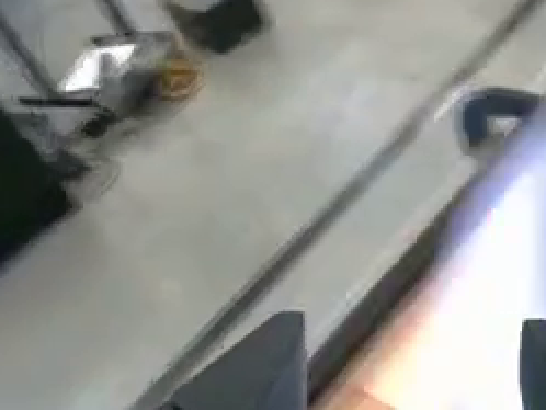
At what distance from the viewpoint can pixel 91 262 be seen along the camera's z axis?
2.41 m

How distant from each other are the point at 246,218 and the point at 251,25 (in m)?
1.34

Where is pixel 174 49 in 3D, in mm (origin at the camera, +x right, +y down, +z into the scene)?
(-442, -713, 3348)

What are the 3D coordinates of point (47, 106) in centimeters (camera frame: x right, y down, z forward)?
(-98.4, -43.4, 326.9)

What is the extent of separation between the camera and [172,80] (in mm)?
3218

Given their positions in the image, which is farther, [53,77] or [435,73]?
[53,77]

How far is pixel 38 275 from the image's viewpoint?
2.50m

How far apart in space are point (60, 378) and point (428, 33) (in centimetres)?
172.0

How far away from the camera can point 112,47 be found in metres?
3.37

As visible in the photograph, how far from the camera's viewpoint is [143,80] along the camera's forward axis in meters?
3.21

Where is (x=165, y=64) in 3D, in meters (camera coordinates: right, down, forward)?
(-0.471, -0.628, 3.274)

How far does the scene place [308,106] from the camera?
2.58 meters

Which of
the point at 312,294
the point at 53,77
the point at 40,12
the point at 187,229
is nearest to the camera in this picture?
the point at 312,294

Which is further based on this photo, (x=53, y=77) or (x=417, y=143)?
(x=53, y=77)

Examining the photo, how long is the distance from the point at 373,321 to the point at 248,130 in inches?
86.93

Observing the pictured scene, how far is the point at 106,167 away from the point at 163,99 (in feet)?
1.47

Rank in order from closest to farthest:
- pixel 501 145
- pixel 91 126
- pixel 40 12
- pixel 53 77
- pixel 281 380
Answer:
pixel 281 380 → pixel 501 145 → pixel 91 126 → pixel 53 77 → pixel 40 12

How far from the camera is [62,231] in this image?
8.712 feet

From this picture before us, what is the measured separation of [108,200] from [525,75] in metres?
1.52

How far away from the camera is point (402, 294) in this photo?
1.557ft

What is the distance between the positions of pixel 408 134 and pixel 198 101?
110.7cm

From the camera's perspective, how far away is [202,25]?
3181 mm

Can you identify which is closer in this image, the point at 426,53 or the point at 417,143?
the point at 417,143
